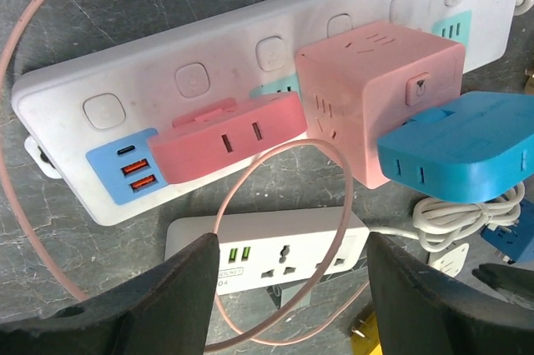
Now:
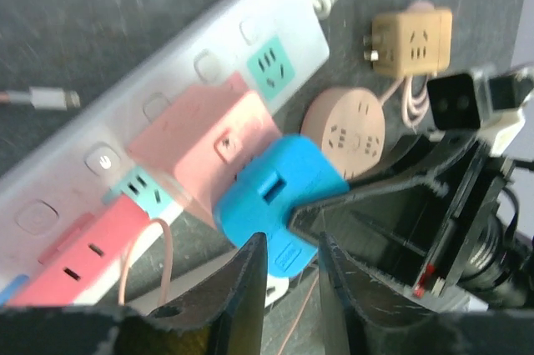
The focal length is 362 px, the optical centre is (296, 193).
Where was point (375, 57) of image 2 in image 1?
out of view
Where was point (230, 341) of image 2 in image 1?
on the gripper
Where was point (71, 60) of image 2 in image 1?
out of view
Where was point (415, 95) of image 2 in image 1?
out of view
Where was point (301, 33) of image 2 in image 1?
[495, 17]
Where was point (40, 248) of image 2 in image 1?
[180, 111]
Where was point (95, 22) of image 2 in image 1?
out of view
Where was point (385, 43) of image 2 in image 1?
out of view
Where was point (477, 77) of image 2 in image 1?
out of view
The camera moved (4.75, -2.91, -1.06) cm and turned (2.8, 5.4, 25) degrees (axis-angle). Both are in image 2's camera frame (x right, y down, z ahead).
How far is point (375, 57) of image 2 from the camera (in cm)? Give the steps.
In image 1: out of view, so can't triangulate
Estimated depth ≈ 36.2 cm
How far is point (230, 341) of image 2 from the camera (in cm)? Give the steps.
In image 1: it moves with the camera, so can't triangulate
Estimated depth ≈ 6.6 cm
